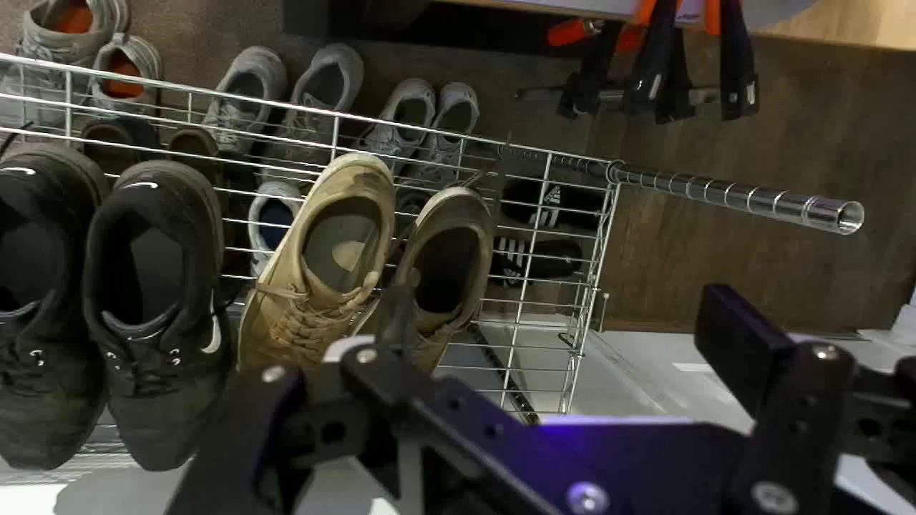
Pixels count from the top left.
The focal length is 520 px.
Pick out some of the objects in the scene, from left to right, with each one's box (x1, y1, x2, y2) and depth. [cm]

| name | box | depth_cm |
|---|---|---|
| black nike sneaker | [0, 144, 109, 469] | 47.6 |
| gray sneaker | [0, 0, 129, 128] | 86.9 |
| black nike sneaker | [83, 160, 233, 471] | 47.6 |
| white sneaker | [91, 33, 163, 114] | 90.6 |
| brown shoe | [168, 127, 225, 187] | 89.5 |
| gray sneaker | [203, 46, 287, 154] | 93.7 |
| brown shoe | [240, 153, 394, 371] | 53.3 |
| white sneaker | [248, 181, 303, 277] | 89.3 |
| gray sneaker | [264, 44, 364, 181] | 98.3 |
| brown shoe | [354, 187, 493, 373] | 52.7 |
| white sneaker | [356, 78, 435, 175] | 102.4 |
| white sneaker | [404, 82, 479, 189] | 105.1 |
| black nike sneaker | [502, 180, 603, 230] | 115.8 |
| orange black clamp | [547, 18, 643, 53] | 55.5 |

